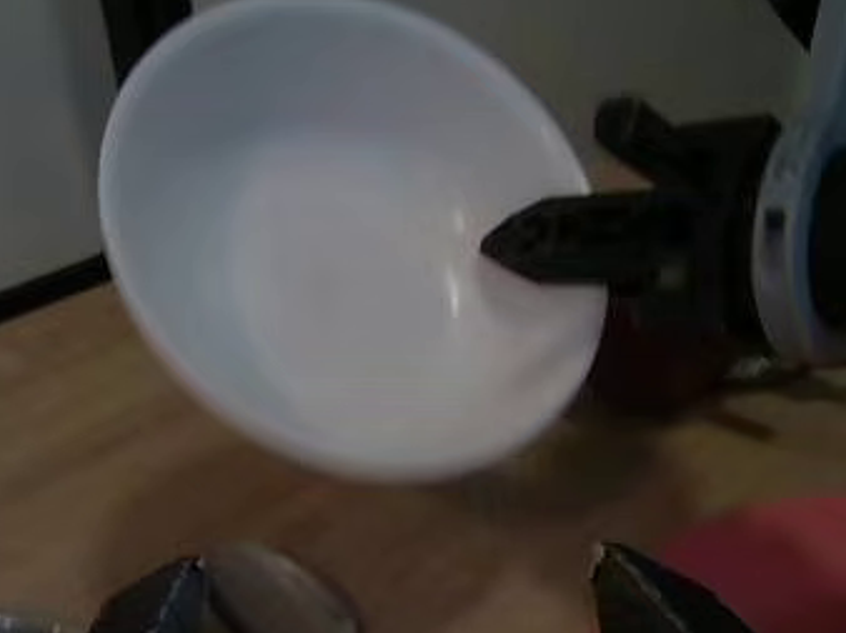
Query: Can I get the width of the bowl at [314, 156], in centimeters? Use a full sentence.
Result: The breadth of the bowl at [314, 156] is about 15.4 cm.
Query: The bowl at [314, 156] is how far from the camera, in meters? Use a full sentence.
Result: The estimated depth of the bowl at [314, 156] from the camera is 0.332 m.
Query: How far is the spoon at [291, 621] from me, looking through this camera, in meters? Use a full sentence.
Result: The spoon at [291, 621] has a depth from the camera of 0.332 m.
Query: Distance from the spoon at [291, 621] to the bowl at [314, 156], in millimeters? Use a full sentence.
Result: The real-world distance between the bowl at [314, 156] and the spoon at [291, 621] is approximately 151 mm.
